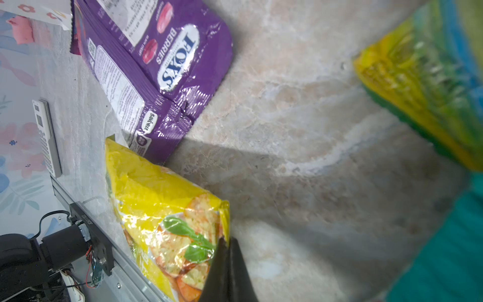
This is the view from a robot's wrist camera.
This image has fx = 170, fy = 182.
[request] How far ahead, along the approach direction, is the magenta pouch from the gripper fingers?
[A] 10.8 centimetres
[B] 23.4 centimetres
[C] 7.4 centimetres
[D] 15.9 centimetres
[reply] [C]
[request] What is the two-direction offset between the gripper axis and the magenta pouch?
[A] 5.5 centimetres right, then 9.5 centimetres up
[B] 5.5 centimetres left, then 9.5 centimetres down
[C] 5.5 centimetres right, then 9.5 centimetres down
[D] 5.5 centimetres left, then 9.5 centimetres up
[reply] [D]
